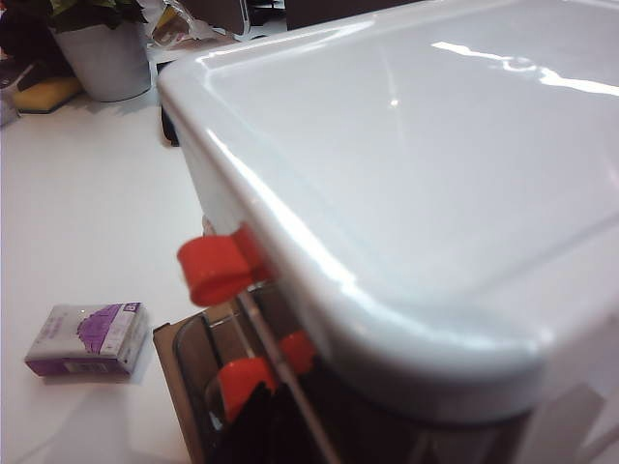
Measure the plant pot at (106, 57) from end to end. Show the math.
True span ≈ 13.9 cm
Edge pixels: (97, 25), (110, 100)
Span in pixels = √((110 − 97)² + (100 − 25)²) = 76 px
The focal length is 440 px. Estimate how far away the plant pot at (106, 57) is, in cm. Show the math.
Depth = focal length × true span ÷ span in pixels = 440 × 13.9 ÷ 76 = 80.5 cm
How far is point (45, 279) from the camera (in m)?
0.440
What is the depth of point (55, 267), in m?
0.454
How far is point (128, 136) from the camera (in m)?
0.695
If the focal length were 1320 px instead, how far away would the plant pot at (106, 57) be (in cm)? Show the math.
Depth = focal length × true span ÷ span in pixels = 1320 × 13.9 ÷ 76 = 241.4 cm
